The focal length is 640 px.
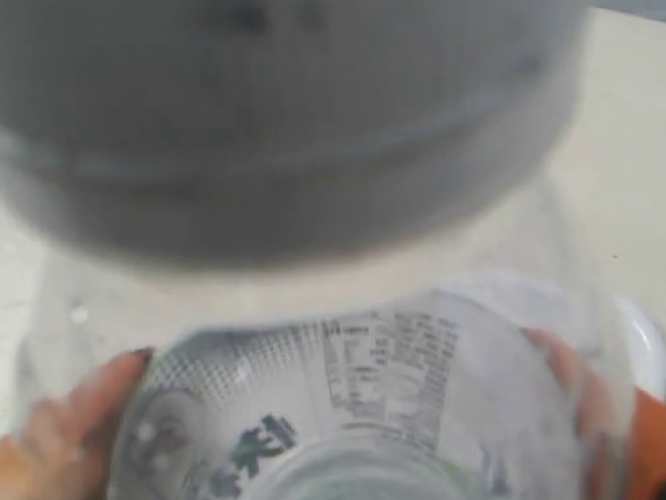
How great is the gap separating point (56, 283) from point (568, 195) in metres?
0.268

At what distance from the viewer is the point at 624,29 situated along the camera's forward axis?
1.287 feet

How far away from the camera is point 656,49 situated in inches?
14.91

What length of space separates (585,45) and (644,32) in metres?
0.037

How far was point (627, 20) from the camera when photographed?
0.398 meters

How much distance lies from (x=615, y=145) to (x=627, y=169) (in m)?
0.017

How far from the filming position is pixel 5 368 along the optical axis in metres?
0.307

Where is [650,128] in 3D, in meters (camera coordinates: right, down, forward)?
(0.170, -0.065, 0.343)

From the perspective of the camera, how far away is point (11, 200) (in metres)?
0.373

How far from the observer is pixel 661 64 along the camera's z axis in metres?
0.371

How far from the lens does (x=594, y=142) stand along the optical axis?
342mm

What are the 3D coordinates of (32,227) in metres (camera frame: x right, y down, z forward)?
(-0.167, -0.013, 0.361)

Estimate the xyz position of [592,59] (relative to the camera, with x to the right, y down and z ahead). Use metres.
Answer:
(0.155, -0.114, 0.381)

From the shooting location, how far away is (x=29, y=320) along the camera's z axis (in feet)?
1.057

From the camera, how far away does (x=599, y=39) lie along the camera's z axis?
39.0 centimetres
